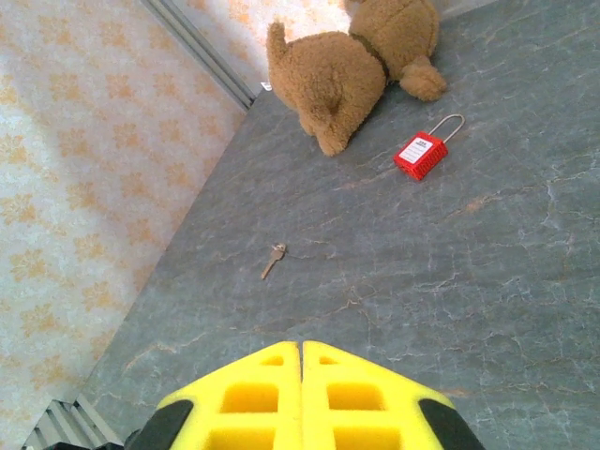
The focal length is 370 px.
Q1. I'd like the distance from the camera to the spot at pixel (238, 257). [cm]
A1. About 52.9cm.

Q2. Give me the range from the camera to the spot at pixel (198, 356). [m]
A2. About 0.462m.

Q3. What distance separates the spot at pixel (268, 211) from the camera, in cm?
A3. About 54.9cm.

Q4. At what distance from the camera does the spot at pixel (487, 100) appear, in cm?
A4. About 40.7cm.

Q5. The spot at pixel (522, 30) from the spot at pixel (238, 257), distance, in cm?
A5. About 46.3cm.

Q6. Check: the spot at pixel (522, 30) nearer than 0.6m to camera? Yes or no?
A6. Yes.

